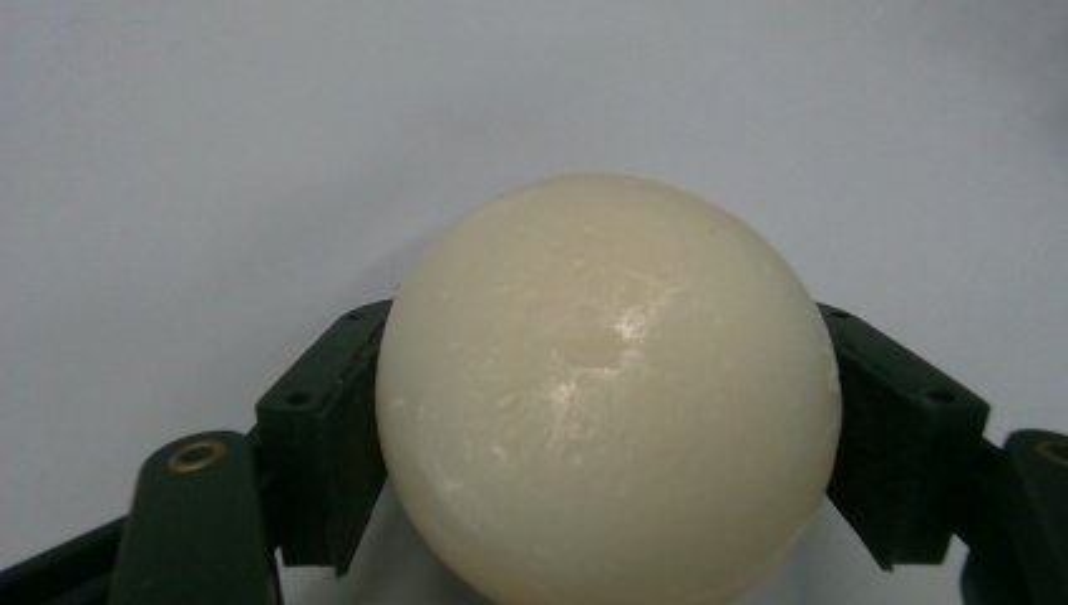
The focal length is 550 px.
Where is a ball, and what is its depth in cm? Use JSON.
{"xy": [610, 404], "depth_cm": 6.4}
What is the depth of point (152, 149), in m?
0.131
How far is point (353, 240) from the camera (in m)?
0.121
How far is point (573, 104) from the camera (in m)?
0.139
